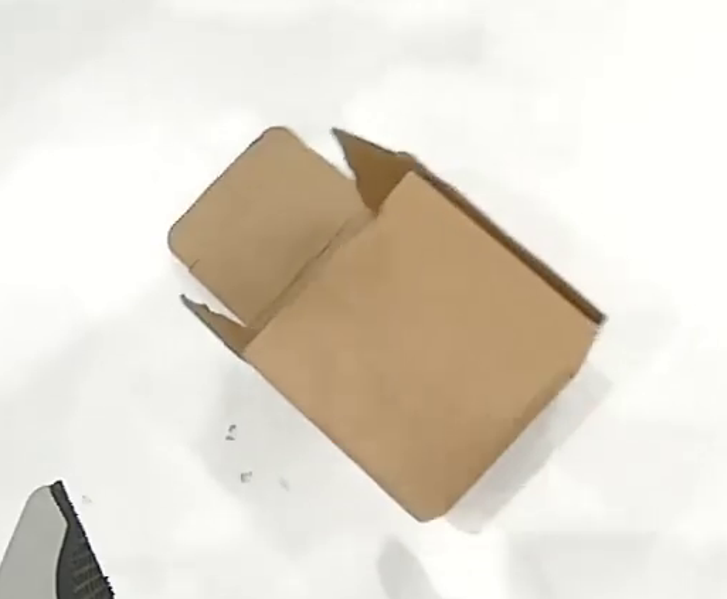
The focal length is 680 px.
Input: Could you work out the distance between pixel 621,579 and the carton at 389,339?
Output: 14cm
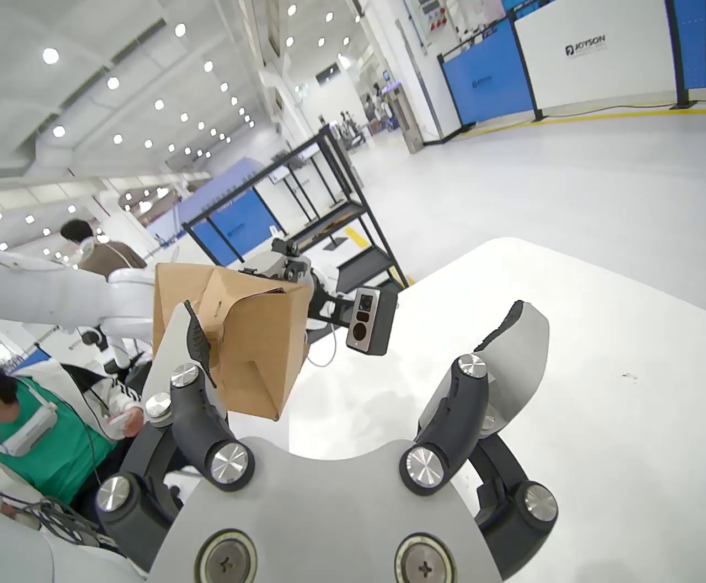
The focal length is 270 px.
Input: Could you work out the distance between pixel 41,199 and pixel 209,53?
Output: 356cm
